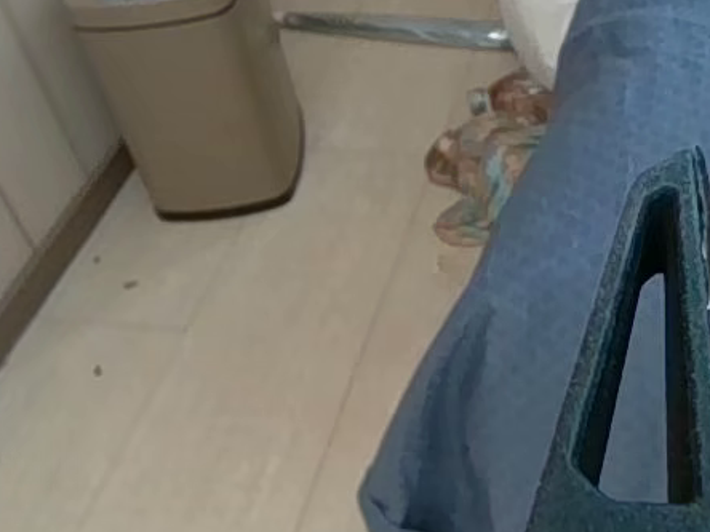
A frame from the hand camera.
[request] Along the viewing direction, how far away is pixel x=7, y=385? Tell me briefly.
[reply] 41.2 inches from the camera.
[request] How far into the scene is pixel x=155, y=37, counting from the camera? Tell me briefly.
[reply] It's 39.8 inches away.
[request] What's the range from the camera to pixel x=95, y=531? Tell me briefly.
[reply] About 36.4 inches from the camera.
